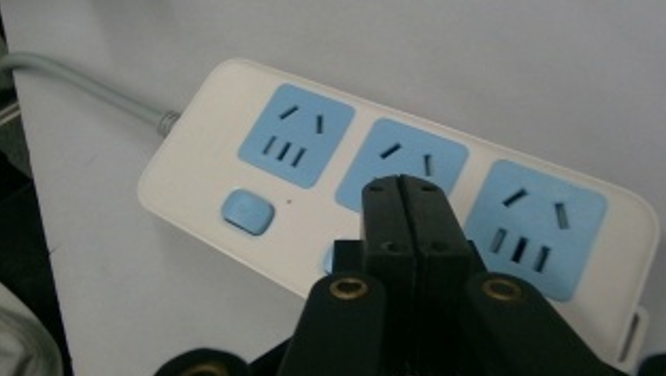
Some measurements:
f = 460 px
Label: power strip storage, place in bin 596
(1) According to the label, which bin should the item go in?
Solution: Bin 596
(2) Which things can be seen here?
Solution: A white and blue power strip, its grey cable, a black gripper and a pale surface are in view.
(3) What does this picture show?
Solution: It shows a black gripper held over a white power strip with blue sockets on a pale surface.
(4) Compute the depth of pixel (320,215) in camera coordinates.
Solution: About 15.2cm
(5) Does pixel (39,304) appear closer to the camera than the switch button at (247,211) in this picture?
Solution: No
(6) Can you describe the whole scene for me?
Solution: A white power strip with three light blue socket panels lies at an angle on a pale surface, with a grey cable running off to the left. A closed black gripper reaches in from the bottom and hides part of the strip. Some dark and pale items are partly visible at the left edge.
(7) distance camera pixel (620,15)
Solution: About 18.0cm
